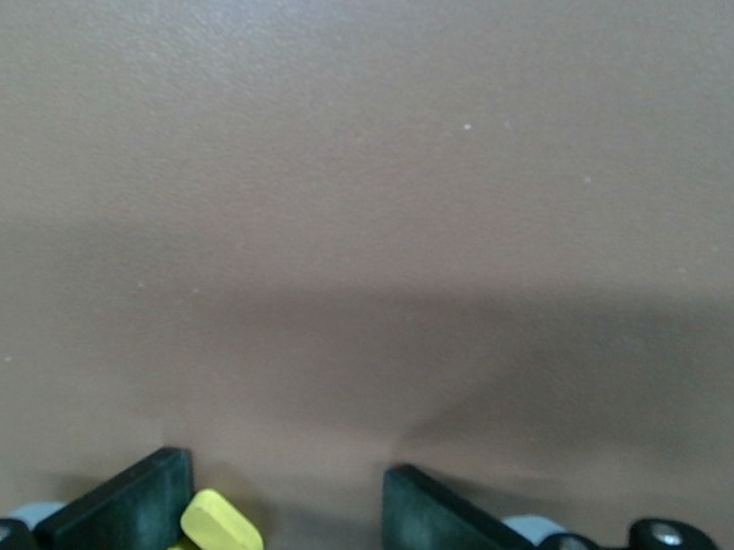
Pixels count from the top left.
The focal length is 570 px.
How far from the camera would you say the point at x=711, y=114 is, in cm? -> Around 11.8cm
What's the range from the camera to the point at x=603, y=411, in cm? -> Around 13.0cm
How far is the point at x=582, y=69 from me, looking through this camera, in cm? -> Around 11.8cm
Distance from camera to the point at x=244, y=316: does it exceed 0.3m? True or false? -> False
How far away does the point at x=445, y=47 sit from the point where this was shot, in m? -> Around 0.118m
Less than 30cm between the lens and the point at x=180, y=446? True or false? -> True
